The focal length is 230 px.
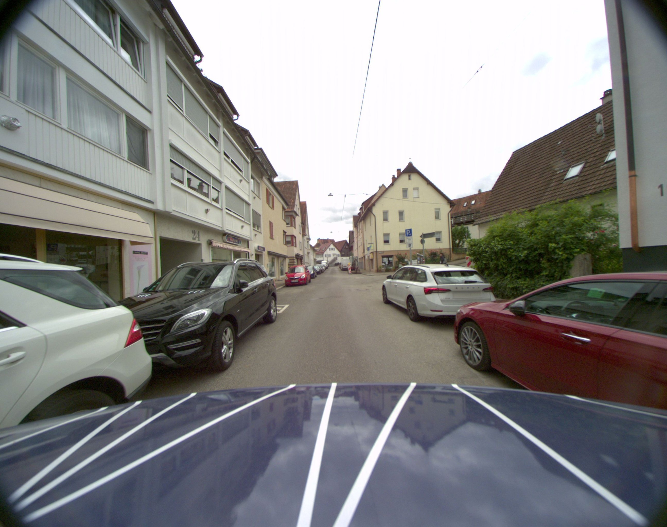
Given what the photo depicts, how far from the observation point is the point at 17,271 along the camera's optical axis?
7009mm

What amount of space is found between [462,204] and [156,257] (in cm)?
5432

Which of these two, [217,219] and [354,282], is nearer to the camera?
[217,219]

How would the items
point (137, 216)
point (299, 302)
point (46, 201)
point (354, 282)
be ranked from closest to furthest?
point (46, 201)
point (137, 216)
point (299, 302)
point (354, 282)

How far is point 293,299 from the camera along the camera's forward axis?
37.3 ft

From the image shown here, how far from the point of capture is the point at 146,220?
280 inches

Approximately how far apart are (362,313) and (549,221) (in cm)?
594

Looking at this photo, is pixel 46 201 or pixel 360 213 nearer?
pixel 46 201

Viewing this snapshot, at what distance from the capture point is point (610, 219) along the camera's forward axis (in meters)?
5.73

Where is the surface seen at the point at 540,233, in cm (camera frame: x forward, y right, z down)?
(637, 558, -88)

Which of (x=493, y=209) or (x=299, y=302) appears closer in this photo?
(x=299, y=302)

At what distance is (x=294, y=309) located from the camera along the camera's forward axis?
883cm

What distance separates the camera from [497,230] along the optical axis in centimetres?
854

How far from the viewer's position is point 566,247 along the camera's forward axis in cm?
552

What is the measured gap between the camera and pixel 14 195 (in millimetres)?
3820

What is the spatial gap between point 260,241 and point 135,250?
485 inches

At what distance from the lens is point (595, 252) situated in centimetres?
553

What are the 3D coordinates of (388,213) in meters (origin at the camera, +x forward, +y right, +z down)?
(31.21, 7.16, -7.02)

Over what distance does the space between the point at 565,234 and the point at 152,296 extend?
9.21m

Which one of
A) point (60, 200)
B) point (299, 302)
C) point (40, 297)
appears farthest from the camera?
point (299, 302)

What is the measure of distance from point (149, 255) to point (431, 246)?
1194 inches

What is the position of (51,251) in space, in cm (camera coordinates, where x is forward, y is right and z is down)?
(704, -851, -44)

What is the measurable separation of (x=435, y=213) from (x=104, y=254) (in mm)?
32359
